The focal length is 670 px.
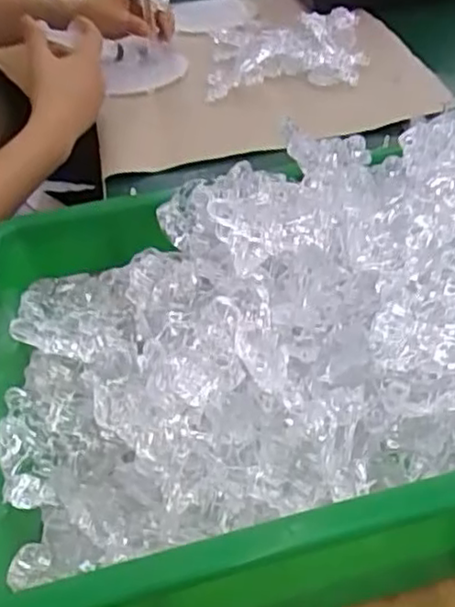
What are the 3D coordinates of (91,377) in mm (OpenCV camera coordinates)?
(-69, 38, 348)

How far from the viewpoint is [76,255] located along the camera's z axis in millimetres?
441

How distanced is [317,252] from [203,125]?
1.641ft

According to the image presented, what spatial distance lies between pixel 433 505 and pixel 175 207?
0.25m

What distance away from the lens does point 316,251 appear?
0.35m

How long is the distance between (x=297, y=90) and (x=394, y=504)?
62.0 centimetres

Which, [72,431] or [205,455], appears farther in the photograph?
[72,431]

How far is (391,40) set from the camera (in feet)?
2.71

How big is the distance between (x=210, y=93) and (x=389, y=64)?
0.21 metres

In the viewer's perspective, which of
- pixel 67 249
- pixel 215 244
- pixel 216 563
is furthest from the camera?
pixel 67 249

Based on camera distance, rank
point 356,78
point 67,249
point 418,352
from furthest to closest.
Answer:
point 356,78
point 67,249
point 418,352

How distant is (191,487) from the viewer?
299 millimetres

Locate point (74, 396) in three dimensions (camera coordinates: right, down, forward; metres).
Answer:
(-0.078, 0.049, 0.353)

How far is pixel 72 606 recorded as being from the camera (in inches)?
9.10

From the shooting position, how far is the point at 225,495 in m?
0.30

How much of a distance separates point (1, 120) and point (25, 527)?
1.13 meters

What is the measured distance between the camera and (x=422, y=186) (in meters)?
0.32

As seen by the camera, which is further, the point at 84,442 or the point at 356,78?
the point at 356,78

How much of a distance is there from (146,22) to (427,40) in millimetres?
421

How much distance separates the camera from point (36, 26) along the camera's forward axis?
0.70 metres

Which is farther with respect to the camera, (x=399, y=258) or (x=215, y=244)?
(x=215, y=244)

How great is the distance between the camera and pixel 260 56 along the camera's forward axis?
83.0 centimetres

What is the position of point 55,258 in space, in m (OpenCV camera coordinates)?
(-0.108, -0.027, 0.442)
